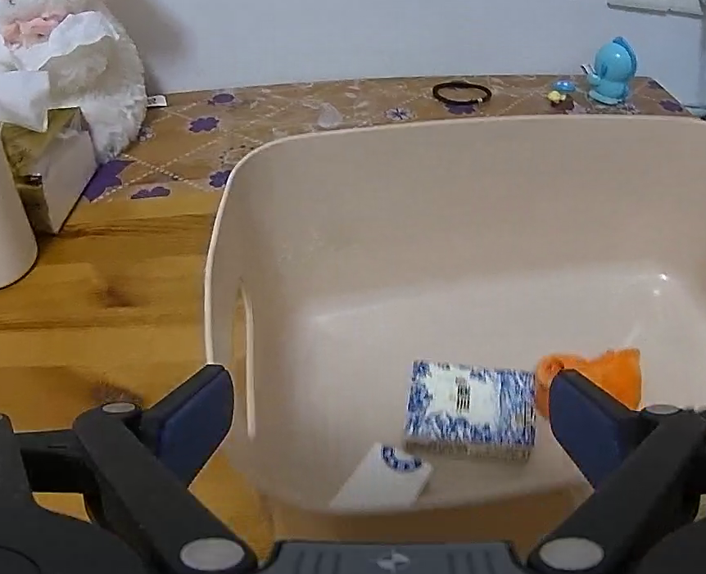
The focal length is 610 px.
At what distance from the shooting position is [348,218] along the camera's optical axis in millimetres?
334

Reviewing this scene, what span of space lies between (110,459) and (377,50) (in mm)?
593

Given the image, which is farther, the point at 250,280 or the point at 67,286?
the point at 67,286

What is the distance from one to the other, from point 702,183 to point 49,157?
0.455m

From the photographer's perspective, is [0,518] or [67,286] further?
[67,286]

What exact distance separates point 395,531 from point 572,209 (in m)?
0.253

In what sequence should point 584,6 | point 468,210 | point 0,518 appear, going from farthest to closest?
point 584,6 → point 468,210 → point 0,518

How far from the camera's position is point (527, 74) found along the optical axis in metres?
0.636

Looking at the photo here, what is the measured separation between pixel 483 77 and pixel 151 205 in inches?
15.00

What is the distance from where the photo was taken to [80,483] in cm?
9.3

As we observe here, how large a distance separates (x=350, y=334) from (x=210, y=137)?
0.274 meters

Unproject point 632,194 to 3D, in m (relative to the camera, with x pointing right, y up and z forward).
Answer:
(0.170, 0.054, 0.341)

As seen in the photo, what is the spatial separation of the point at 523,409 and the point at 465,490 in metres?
0.049

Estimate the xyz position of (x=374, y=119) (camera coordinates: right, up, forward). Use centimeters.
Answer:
(1.9, 15.5, 55.5)

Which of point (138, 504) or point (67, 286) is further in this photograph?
point (67, 286)

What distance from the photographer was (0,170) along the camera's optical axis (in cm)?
35.3

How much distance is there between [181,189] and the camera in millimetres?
472

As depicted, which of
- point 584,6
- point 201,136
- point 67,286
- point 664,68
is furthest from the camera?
point 664,68

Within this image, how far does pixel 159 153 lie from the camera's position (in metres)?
0.515

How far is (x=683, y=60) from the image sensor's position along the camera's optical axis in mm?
644

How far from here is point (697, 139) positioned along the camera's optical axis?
315 millimetres

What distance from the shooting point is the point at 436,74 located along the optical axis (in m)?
0.634

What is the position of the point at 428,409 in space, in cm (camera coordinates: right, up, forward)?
(3.6, -5.9, 28.9)
